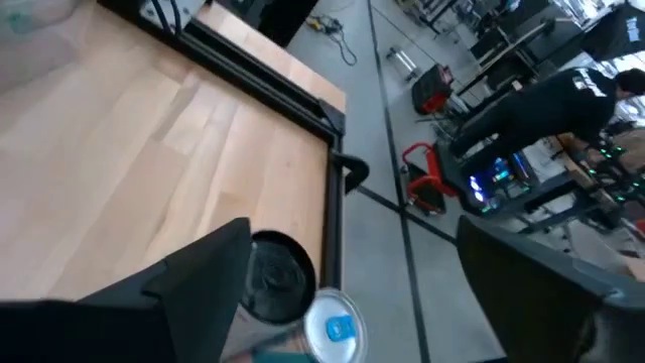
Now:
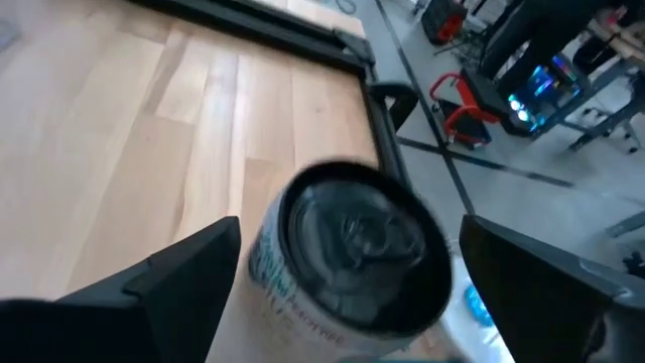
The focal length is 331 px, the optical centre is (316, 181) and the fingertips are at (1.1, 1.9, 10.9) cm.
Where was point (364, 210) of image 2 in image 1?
[278, 262]
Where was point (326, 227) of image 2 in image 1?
[255, 266]
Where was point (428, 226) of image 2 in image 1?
[309, 281]
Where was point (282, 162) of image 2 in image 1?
[248, 200]
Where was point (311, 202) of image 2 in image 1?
[254, 251]
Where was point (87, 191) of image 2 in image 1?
[94, 196]
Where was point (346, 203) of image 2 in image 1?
[271, 256]
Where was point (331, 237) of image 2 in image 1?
[256, 272]
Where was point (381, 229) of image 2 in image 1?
[283, 275]
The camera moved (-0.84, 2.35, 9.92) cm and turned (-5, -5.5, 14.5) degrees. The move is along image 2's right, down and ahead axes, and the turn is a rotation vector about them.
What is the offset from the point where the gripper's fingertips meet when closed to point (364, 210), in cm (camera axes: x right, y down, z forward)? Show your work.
Same point in image 1: (278, 262)
Lens distortion: small
Without the rotation = (278, 262) rotated by (5, 5.5, -14.5) degrees = (327, 235)
Disparity in x = 327 − 364 = -37 px
Pixels from centre = 327 − 316 = 11 px
Depth = (focal length × move right − pixels from centre × move ahead) / disparity = (331 × (-0.84) − 11 × 9.92) / (-37) = (-278.04 − 109.12) / (-37) = -387.16 / (-37) = 10.5 cm
Right of the camera = (x − centre x) × depth / focal length = (364 − 316) × 10.5 / 331 = 1.5 cm
Down from the camera = (y − centre y) × depth / focal length = (210 − 181) × 10.5 / 331 = 0.9 cm
Offset = (right, down, depth) − fingertips = (1.5, 0.9, 10.5) − (1.1, 1.9, 10.9) = (0.4, -1.0, -0.4) cm
Is that point where the fingertips would close? maybe
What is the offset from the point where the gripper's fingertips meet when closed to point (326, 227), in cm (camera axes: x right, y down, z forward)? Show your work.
Same point in image 1: (255, 266)
Lens distortion: small
Without the rotation = (255, 266) rotated by (5, 5.5, -14.5) degrees = (307, 244)
Disparity in x = 307 − 326 = -19 px
Pixels from centre = 307 − 316 = -9 px
Depth = (focal length × move right − pixels from centre × move ahead) / disparity = (331 × (-0.84) − (-9) × 9.92) / (-19) = (-278.04 − (-89.28)) / (-19) = -188.76 / (-19) = 9.9 cm
Right of the camera = (x − centre x) × depth / focal length = (326 − 316) × 9.9 / 331 = 0.3 cm
Down from the camera = (y − centre y) × depth / focal length = (227 − 181) × 9.9 / 331 = 1.4 cm
Offset = (right, down, depth) − fingertips = (0.3, 1.4, 9.9) − (1.1, 1.9, 10.9) = (-0.8, -0.5, -1.0) cm
Is that point where the fingertips would close? yes
